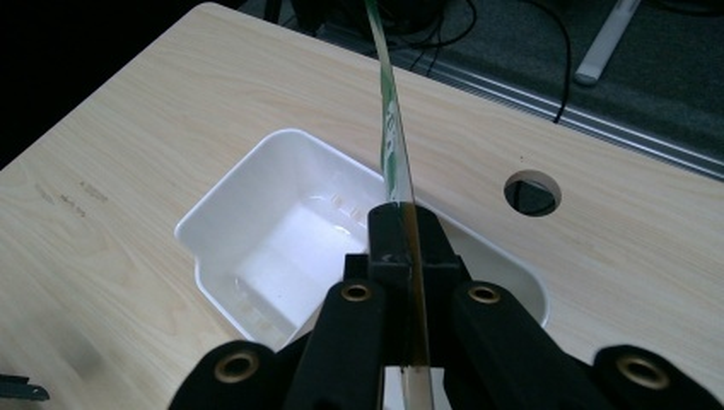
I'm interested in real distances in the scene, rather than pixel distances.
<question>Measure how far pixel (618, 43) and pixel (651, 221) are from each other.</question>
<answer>48.6 inches</answer>
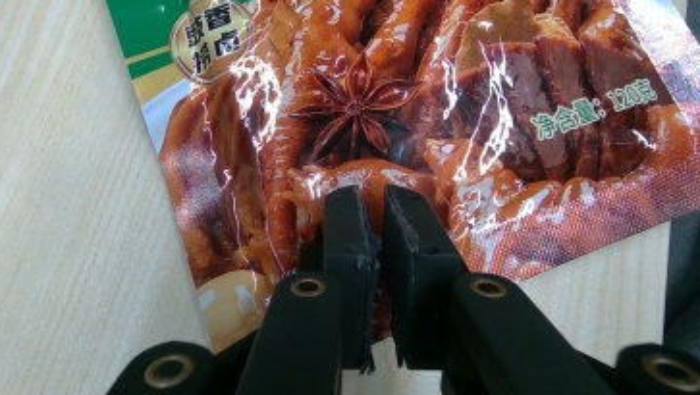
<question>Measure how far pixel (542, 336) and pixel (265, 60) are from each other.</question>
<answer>3.6 inches</answer>
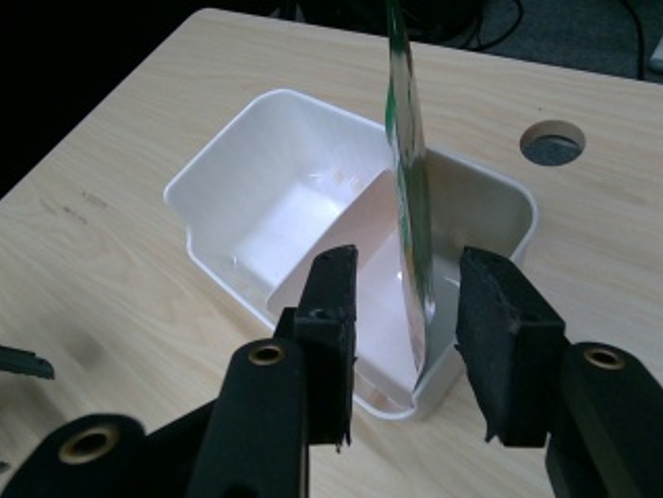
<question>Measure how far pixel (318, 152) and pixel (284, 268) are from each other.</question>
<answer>4.1 inches</answer>
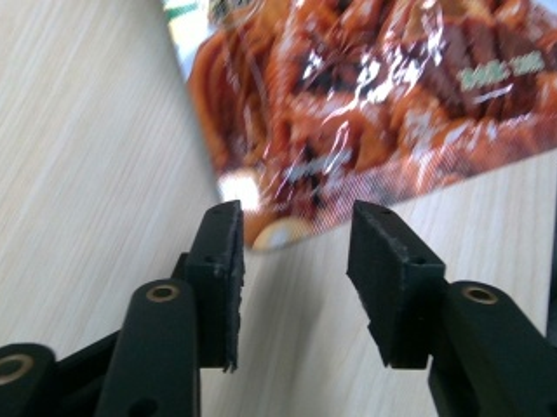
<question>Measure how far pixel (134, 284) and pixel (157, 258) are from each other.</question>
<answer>0.4 inches</answer>
